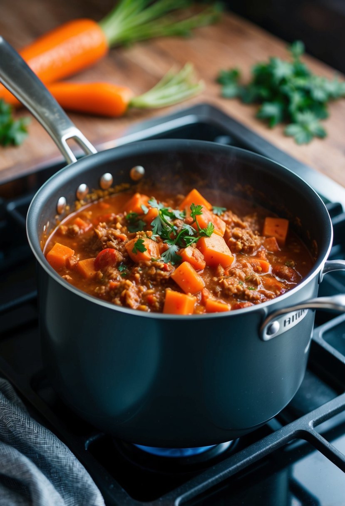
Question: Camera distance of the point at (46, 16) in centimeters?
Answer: 113.3 cm.

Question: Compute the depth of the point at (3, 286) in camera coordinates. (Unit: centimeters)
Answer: 76.8 cm.

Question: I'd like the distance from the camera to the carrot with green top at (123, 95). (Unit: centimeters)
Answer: 92.2 cm.

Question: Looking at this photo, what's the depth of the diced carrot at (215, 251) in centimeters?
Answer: 64.6 cm.

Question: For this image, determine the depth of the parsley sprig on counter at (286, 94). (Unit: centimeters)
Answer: 92.3 cm.

